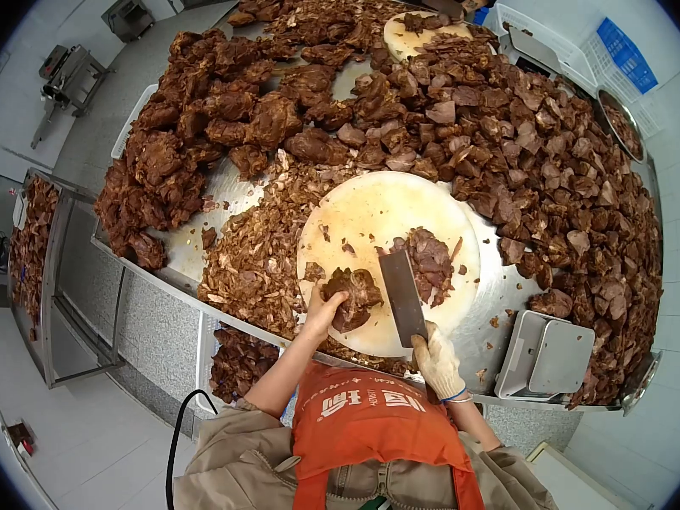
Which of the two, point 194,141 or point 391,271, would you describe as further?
point 194,141

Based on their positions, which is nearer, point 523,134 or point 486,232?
point 523,134

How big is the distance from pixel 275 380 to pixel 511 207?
65.9 cm

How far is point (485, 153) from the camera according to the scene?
511 mm

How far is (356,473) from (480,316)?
1.744 ft

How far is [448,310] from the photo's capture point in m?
0.567

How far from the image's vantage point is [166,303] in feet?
4.892

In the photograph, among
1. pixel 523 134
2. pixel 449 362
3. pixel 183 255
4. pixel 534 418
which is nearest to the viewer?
pixel 449 362

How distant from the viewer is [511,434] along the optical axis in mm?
1287

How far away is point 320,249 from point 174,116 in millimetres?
507

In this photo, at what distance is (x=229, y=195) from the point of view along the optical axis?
26.09 inches

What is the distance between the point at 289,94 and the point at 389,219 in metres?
0.411

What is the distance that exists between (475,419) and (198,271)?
28.28 inches

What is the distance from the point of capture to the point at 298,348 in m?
0.430

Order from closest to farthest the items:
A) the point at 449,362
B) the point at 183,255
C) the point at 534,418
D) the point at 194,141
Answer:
the point at 449,362
the point at 194,141
the point at 183,255
the point at 534,418

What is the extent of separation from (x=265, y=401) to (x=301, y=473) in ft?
0.661

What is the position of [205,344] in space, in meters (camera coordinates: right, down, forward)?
(-0.624, 0.411, 1.054)

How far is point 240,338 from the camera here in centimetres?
113.0

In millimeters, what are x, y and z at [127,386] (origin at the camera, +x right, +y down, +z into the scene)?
(-1761, 1067, 1410)

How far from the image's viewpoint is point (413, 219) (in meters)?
0.602

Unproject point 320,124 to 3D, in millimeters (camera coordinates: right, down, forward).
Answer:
(-54, -348, 639)

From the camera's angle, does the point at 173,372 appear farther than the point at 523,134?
Yes

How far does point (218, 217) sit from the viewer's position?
0.652m
